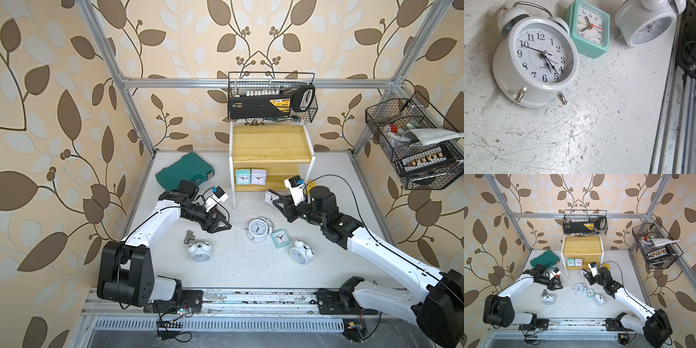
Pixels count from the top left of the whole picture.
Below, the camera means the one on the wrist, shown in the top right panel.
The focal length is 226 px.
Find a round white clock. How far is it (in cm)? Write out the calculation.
Position in the image: (537, 55)
Edge pixels: (493, 60), (579, 63)
Size in the image = √((579 - 493)² + (63 - 60)²) = 86 px
Real size ≈ 8.8 cm
Distance from the camera = focal length × real size / size in the image = 226 × 8.8 / 86 = 23.1 cm
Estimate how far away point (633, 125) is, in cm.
33.0
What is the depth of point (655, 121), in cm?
35.9
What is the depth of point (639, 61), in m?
0.383
